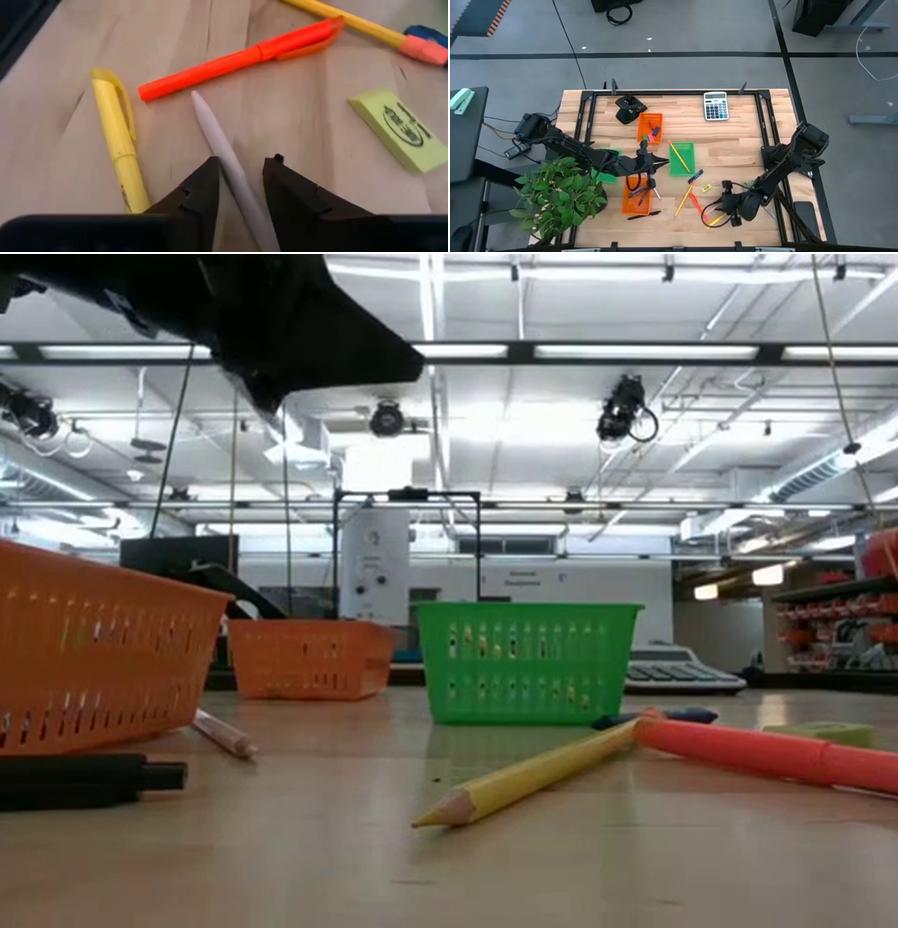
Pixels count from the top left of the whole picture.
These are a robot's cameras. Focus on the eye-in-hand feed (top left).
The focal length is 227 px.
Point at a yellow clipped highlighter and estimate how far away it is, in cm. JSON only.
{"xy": [120, 140], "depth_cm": 10.9}
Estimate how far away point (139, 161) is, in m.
0.112
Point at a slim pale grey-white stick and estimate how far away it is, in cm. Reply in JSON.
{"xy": [227, 164], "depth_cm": 10.8}
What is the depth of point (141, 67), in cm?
13.9
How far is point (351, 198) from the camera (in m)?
0.104
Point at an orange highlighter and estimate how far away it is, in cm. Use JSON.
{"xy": [238, 59], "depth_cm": 13.2}
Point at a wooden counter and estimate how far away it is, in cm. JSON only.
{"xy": [301, 133], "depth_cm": 11.9}
